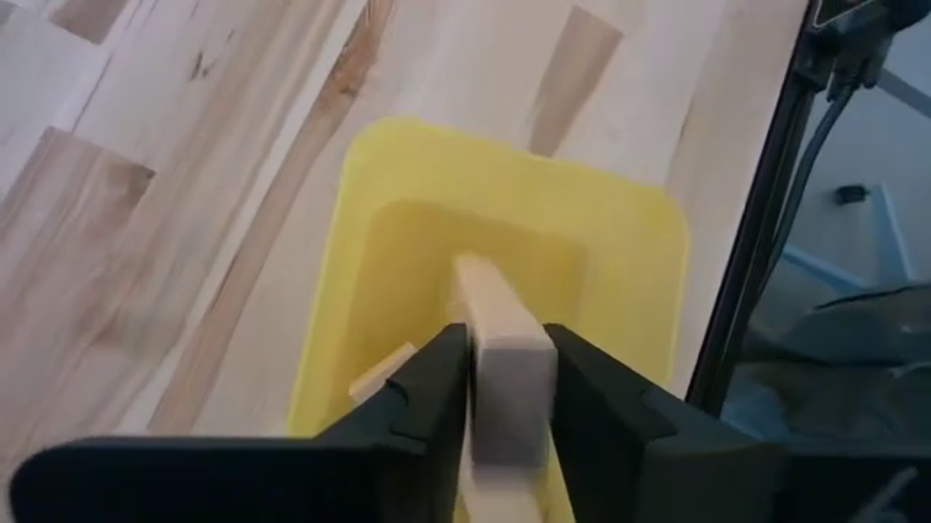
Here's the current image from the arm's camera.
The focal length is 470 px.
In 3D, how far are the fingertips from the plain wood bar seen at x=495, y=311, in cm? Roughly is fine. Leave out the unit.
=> 1
